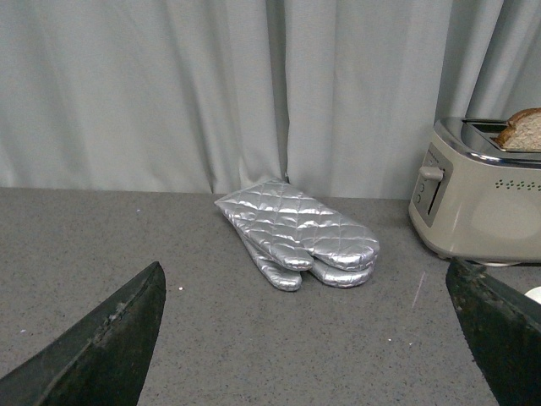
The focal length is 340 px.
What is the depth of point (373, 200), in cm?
68.8
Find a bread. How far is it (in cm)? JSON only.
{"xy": [521, 135], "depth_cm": 45.1}
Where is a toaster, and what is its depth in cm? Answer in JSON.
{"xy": [474, 209], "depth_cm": 46.7}
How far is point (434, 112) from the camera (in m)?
0.578
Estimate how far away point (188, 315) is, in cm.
43.3
